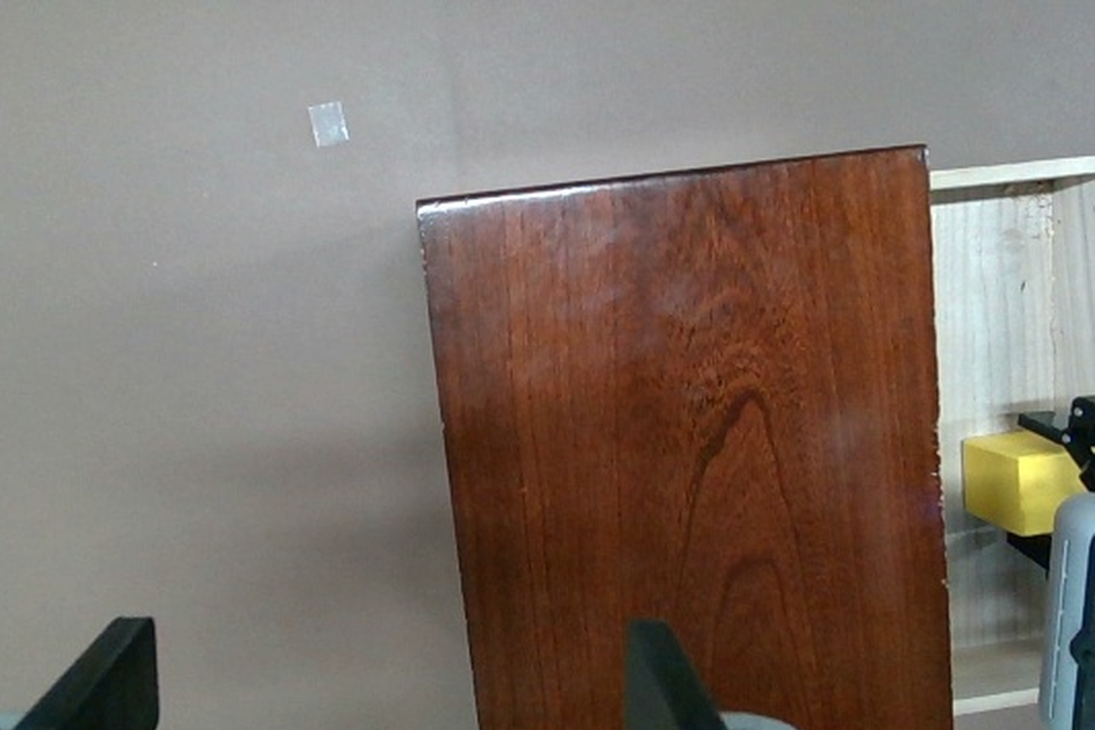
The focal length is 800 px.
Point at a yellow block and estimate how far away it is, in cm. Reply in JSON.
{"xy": [1019, 473], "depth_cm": 46.7}
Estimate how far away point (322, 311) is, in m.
0.601
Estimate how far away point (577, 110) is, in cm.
59.1
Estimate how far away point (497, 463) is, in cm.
40.4
